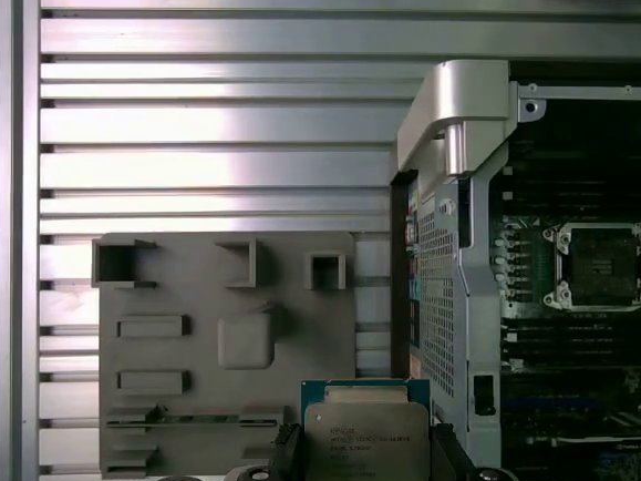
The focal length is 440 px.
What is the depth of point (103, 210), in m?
0.381
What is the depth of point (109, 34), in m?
0.382
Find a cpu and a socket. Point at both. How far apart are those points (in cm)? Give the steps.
Cpu: pixel (365, 457), depth ≈ 14.8 cm
Socket: pixel (598, 266), depth ≈ 37.1 cm
Offset across the image ≈ 22.2 cm
Depth offset = 37.1 − 14.8 = 22.3 cm
Distance = √(offset across the image² + depth offset²) = √(22.2² + 22.3²) = 31.5 cm
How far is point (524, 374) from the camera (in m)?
0.368
